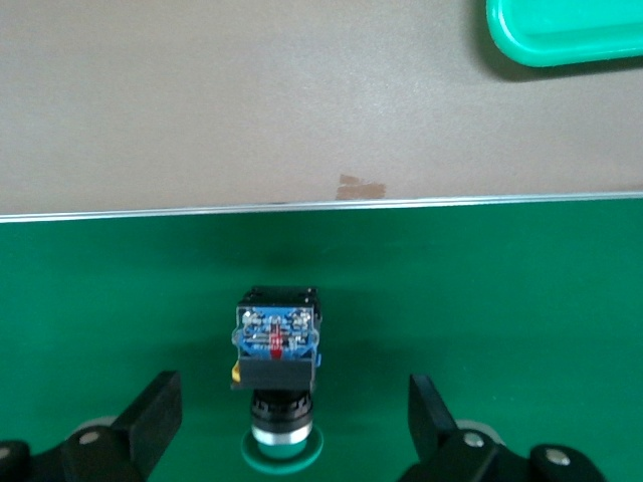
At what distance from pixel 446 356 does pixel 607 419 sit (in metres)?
0.087

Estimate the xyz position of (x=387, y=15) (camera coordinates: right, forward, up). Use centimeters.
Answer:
(3.6, 22.2, 13.1)

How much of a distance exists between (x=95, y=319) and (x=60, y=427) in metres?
0.066

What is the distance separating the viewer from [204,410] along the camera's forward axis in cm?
19.9

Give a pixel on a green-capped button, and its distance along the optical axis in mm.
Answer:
(276, 351), 143 mm

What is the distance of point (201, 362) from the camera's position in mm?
193

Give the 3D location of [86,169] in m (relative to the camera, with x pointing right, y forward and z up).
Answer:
(-0.153, 0.248, 0.047)

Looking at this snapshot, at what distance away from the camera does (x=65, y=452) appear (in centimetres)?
10.0

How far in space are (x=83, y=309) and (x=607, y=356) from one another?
25.5 cm

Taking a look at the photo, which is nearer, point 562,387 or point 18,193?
point 562,387

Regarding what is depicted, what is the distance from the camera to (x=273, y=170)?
0.799 ft

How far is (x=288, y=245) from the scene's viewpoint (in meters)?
0.180

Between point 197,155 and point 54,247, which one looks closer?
point 54,247

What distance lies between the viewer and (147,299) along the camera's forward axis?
0.188m

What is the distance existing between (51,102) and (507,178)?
28.7 cm

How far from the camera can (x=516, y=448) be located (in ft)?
0.637

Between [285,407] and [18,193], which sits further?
[18,193]

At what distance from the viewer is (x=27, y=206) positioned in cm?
25.5
